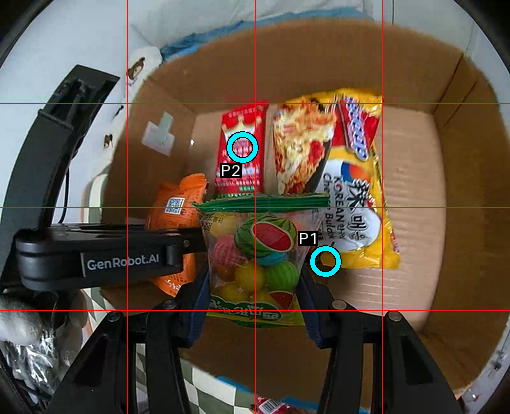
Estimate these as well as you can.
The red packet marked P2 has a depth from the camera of 197 millimetres.
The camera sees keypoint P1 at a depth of 149 millimetres.
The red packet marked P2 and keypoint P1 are 138 millimetres apart.
